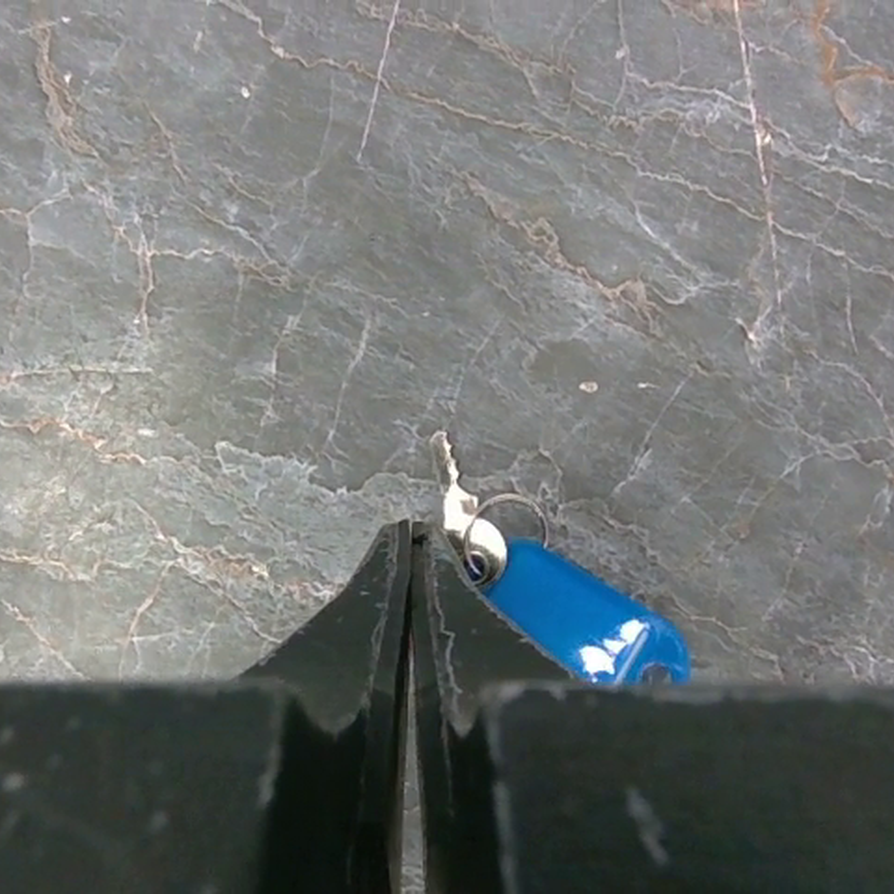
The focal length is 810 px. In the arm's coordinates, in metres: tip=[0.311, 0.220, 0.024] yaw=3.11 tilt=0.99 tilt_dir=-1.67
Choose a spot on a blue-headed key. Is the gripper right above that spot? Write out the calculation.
Blue-headed key: pixel (617, 643)
Where the gripper would land: (403, 539)
Error right in the image ≈ 0.042 m
Error up in the image ≈ -0.021 m
Image right, in the arm's axes = (cos(yaw), sin(yaw)) = (cos(3.11), sin(3.11)) = (-1.000, 0.032)
Image up, in the arm's axes = (-sin(yaw), cos(yaw)) = (-0.032, -1.000)
Move = error right · image right + error up · image up = 0.042 · (-1.000, 0.032) + (-0.021) · (-0.032, -1.000) = (-0.041, 0.022) m
Target = tip + move = (0.311, 0.220) + (-0.041, 0.022) = (0.270, 0.242) m
Distance to move = √((-0.041)² + 0.022²) = 0.047 m
Lined up (within 0.02 m)? 0.047 ≥ 0.02, so no
